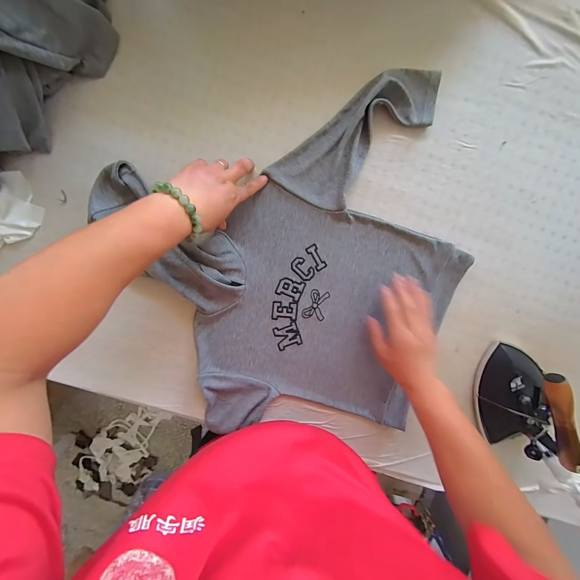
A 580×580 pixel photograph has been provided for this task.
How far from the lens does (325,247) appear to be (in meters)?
0.456

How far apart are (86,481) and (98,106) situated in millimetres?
1945

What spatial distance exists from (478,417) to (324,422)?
0.296 metres

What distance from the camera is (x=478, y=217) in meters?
0.457

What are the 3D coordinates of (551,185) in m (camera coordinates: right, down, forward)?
(0.451, -0.181, 0.445)

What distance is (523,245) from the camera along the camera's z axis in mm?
460

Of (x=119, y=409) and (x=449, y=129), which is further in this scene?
(x=119, y=409)

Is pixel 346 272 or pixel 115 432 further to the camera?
pixel 115 432

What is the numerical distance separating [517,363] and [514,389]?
4.7cm

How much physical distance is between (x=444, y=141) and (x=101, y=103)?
1.881 ft

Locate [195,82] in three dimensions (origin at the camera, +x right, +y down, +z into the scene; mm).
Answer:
(-156, -343, 426)

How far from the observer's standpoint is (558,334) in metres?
0.487

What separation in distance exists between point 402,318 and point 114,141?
0.556m

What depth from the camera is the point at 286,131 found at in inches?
16.94

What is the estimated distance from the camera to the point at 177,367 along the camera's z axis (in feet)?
1.622

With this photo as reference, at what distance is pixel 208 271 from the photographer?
41.9 cm

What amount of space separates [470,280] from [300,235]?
12.61 inches

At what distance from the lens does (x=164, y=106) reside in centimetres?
42.8

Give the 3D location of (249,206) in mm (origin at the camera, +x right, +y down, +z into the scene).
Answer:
(-69, -143, 439)

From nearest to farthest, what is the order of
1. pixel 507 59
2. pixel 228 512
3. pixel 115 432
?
pixel 228 512, pixel 507 59, pixel 115 432

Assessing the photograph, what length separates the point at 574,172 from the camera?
1.441 ft

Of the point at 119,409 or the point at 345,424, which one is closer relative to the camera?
the point at 345,424

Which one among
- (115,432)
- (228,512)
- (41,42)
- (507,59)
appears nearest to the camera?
(228,512)
